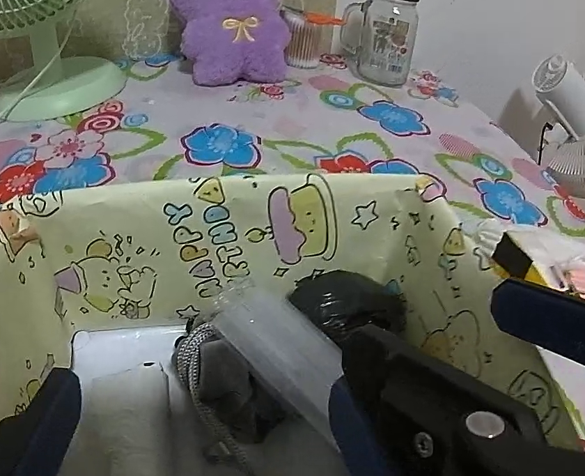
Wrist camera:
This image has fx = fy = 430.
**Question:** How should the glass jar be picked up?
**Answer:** Gently, by its handle

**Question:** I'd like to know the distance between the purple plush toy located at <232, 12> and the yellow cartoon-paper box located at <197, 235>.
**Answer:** 39 cm

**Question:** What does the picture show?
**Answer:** A yellow patterned box holding a clear tube, a grey pouch with a cord and other items sits on a flowery tablecloth, with a purple plush toy, a glass jar and a green fan base behind it.

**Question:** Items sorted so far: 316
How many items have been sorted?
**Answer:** 316 items

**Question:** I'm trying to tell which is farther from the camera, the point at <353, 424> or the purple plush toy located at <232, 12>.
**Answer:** The purple plush toy located at <232, 12>

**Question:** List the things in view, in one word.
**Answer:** Fan, plush, jar, box, tube, cord, tablecloth

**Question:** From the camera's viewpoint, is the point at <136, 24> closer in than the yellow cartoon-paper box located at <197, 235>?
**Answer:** No

